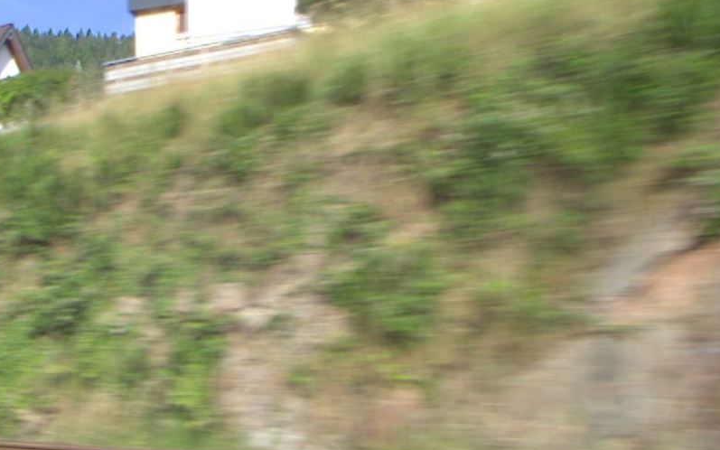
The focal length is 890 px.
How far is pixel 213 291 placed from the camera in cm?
1044

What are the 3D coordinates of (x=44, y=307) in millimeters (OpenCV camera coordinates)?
(-4216, 1021, 11416)

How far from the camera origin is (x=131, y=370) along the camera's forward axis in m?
10.5

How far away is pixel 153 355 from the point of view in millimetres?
10530

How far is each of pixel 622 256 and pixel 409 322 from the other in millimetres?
2038

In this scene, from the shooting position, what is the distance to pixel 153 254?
11.0m

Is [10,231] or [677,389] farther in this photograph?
[10,231]

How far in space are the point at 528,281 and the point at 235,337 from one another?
3.30 meters

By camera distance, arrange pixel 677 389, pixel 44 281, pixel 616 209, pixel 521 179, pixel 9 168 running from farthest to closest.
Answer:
pixel 9 168, pixel 44 281, pixel 521 179, pixel 616 209, pixel 677 389

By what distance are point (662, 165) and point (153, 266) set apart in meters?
5.70

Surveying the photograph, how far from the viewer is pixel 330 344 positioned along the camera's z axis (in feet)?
31.9

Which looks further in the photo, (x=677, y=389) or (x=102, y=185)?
(x=102, y=185)

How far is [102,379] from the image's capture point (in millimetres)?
10894

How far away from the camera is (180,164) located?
1183 centimetres

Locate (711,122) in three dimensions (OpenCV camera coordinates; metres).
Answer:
(3.13, -0.85, 8.93)

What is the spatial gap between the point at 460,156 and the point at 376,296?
6.18 feet

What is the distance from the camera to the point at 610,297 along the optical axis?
341 inches

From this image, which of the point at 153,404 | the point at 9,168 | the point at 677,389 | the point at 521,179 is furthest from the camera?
the point at 9,168

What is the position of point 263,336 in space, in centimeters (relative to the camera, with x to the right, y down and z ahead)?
(-111, 122, 1010)

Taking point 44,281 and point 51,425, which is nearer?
point 51,425

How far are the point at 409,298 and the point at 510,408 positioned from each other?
143cm

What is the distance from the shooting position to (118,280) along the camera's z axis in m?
11.0

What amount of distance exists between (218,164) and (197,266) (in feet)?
4.49
